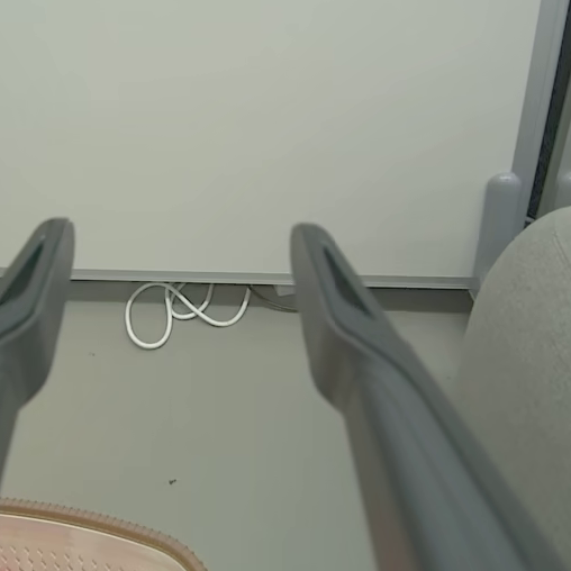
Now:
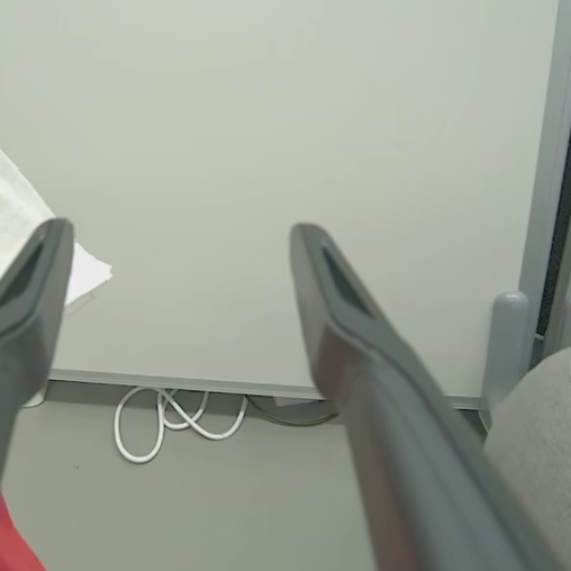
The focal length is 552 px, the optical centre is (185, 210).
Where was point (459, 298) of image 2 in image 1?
[453, 183]
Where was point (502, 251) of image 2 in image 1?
[496, 134]
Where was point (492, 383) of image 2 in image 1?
[483, 263]
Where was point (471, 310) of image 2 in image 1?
[464, 193]
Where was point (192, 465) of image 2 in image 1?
[199, 354]
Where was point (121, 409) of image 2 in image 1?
[132, 303]
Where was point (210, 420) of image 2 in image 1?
[216, 310]
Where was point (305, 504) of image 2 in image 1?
[306, 379]
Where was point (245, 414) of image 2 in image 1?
[249, 303]
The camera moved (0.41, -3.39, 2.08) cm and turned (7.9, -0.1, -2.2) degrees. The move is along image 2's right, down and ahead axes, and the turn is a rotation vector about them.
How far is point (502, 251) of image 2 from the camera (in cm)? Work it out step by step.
In image 1: (496, 134)
Lens distortion: small
With the camera's turn undone = (496, 134) rotated by (-7.9, 0.1, 2.2) degrees = (496, 222)
Shift in y = 222 - 251 = -29 px
Pixels from centre = 222 - 210 = 12 px
Depth = (focal length · move down - pixels from centre · move ahead) / shift = (552 · (-3.39) - 12 · 2.08) / (-29) = (-1871.28 - 24.96) / (-29) = -1896.24 / (-29) = 65.4 cm
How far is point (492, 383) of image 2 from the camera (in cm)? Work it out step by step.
In image 1: (483, 263)
Lens distortion: small
With the camera's turn undone = (483, 263) rotated by (-7.9, 0.1, 2.2) degrees = (488, 353)
Shift in y = 353 - 383 = -30 px
Pixels from centre = 353 - 210 = 143 px
Depth = (focal length · move down - pixels from centre · move ahead) / shift = (552 · (-3.39) - 143 · 2.08) / (-30) = (-1871.28 - 297.44) / (-30) = -2168.72 / (-30) = 72.3 cm
